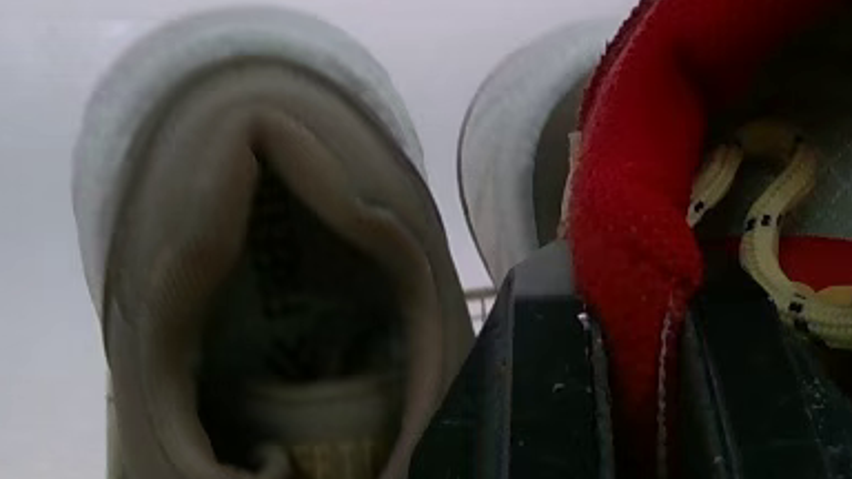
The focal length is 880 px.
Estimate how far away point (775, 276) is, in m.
0.088
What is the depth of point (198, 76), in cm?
18.5
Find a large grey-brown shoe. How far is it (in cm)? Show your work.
Position in the image: (300, 429)
Endpoints: (104, 337), (446, 252)
Span in the image = sqrt((446 - 104)^2 + (337 - 252)^2) = 352 px
True span: about 7.9 cm
Depth = focal length * true span / span in the image = 880 * 7.9 / 352 = 19.8 cm
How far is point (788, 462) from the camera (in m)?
0.061
